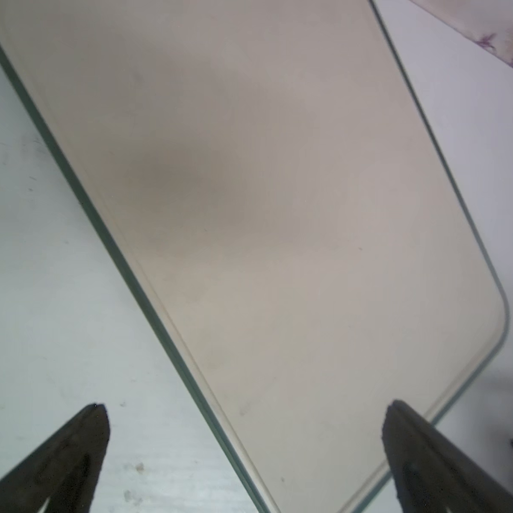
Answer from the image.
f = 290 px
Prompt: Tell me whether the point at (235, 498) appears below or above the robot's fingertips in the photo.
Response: below

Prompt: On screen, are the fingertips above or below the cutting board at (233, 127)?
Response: below

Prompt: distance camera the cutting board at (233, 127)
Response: 21.0 centimeters

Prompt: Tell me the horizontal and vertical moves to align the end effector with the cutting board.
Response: left by 1.1 centimeters, then up by 7.0 centimeters

